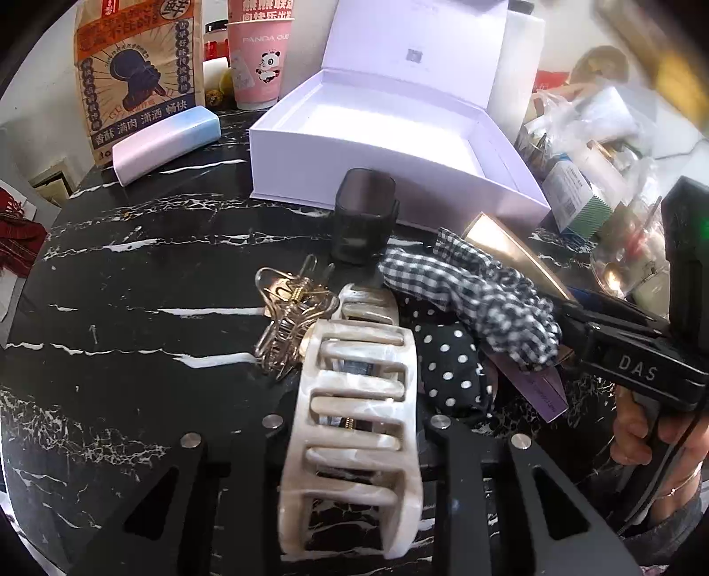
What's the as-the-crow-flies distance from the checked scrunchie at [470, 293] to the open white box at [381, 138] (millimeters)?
roughly 243 mm
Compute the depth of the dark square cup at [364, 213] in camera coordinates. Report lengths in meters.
roughly 0.135 m
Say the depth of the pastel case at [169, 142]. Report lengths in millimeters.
roughly 185 mm
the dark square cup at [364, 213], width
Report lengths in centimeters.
roughly 3.4 cm
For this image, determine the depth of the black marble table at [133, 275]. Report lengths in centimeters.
roughly 14.1 cm
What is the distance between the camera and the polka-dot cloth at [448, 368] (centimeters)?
roughly 10.0 cm
